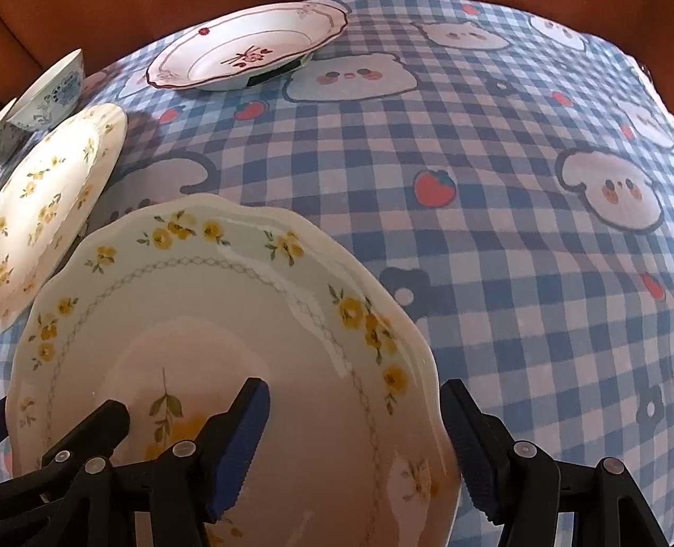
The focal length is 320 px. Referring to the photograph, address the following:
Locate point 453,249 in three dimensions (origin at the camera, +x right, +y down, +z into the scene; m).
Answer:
(0.055, -0.012, 0.146)

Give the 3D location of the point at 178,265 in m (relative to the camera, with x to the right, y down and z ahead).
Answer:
(-0.069, -0.004, 0.129)

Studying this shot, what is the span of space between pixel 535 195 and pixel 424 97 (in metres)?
0.104

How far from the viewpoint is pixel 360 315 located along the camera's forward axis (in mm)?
104

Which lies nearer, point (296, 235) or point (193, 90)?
point (296, 235)

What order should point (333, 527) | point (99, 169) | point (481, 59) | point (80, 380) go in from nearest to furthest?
point (333, 527), point (80, 380), point (99, 169), point (481, 59)

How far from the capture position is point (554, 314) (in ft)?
0.423

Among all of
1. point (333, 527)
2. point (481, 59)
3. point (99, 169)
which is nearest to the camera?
point (333, 527)

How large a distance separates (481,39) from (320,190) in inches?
10.88

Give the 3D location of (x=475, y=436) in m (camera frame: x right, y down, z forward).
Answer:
(0.036, 0.042, 0.071)

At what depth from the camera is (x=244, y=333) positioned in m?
0.123

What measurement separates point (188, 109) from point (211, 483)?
25.9cm

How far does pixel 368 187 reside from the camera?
0.541 feet

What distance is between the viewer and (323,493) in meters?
0.095

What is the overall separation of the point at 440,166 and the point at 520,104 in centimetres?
11.5

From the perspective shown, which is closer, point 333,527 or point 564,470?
point 564,470

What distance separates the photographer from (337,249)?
110mm

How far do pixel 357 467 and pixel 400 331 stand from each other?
5.0 cm

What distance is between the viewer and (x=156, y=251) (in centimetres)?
12.8

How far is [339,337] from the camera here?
11.0 cm

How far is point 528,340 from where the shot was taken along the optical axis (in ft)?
0.413

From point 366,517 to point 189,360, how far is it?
93 mm
